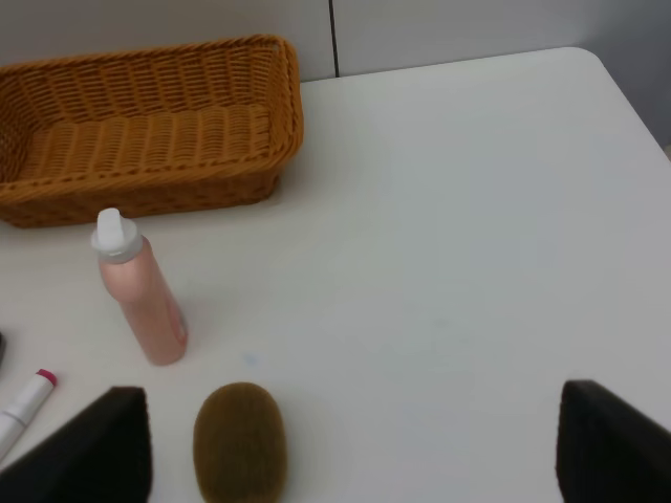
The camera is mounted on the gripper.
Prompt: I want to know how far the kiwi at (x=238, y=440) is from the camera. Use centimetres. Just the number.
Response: 36.6

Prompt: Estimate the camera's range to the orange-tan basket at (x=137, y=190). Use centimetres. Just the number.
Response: 49.3

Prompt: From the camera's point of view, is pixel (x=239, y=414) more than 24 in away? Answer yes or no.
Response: no

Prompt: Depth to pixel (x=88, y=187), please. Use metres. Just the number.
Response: 0.476

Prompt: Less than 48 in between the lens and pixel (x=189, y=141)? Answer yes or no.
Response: yes

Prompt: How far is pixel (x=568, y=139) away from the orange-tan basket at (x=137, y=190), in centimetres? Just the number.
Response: 37.1

